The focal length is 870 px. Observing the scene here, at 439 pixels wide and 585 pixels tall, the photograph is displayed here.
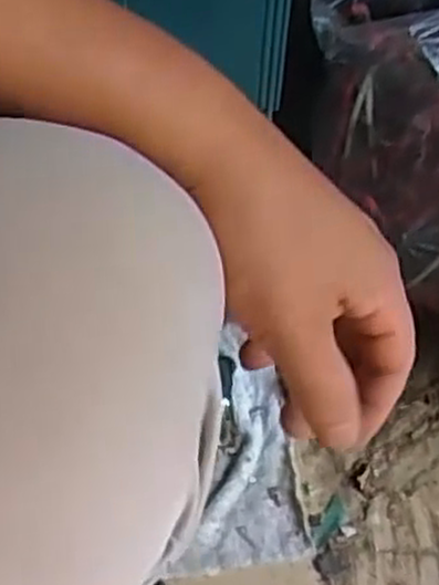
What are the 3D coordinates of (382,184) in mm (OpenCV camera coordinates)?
(132, -88, 709)

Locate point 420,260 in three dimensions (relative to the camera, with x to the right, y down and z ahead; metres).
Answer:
(0.158, -0.025, 0.684)

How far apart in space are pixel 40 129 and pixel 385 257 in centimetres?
12.8

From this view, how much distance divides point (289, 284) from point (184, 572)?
392 millimetres

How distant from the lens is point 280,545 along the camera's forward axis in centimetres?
63.5

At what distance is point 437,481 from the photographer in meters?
0.680

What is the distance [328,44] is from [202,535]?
386 mm

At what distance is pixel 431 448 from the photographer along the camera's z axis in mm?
696

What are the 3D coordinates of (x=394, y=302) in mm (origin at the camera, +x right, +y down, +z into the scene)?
(63, 4, 316)

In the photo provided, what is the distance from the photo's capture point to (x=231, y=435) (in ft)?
2.249

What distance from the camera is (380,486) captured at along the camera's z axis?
670 millimetres

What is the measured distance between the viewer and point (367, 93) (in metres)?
0.714

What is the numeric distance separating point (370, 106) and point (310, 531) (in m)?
0.348

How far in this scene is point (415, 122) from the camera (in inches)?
26.44

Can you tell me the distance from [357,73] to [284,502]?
0.343 metres

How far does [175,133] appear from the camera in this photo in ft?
0.886

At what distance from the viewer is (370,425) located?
1.144 feet
